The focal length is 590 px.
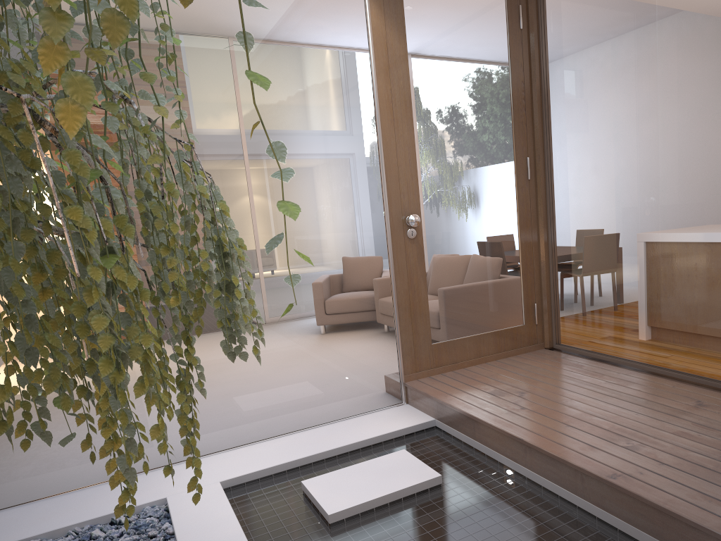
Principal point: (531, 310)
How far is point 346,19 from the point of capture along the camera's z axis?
3198 millimetres

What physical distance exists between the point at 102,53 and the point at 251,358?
2650 millimetres

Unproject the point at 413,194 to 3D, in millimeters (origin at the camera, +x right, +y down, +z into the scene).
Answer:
(-690, -694, 3527)

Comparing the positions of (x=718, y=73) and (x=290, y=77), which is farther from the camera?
(x=290, y=77)

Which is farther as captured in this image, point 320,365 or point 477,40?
point 477,40

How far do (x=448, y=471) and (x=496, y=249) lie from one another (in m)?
1.64

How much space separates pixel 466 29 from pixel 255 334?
290cm

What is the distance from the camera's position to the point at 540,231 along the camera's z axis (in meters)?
4.07

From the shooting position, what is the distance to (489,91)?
3.76m

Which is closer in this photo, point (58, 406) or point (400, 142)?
point (58, 406)

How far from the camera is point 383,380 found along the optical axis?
3552 millimetres

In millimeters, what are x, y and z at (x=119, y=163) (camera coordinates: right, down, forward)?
(-745, -266, 1074)

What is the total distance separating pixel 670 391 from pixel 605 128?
1588mm

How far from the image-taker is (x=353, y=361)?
343cm

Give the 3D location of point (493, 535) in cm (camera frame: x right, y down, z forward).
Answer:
(-11, 83, 220)

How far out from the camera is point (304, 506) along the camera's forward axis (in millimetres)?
2528

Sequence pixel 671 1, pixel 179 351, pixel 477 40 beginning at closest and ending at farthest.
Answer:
pixel 179 351 → pixel 671 1 → pixel 477 40

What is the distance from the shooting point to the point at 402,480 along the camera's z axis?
2603 mm

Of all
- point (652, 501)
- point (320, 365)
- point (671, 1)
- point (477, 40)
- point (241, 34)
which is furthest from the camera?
point (477, 40)

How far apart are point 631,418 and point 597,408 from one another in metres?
0.22

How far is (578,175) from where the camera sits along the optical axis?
12.4ft

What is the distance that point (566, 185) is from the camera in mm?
3880

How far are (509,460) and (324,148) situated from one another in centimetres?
194
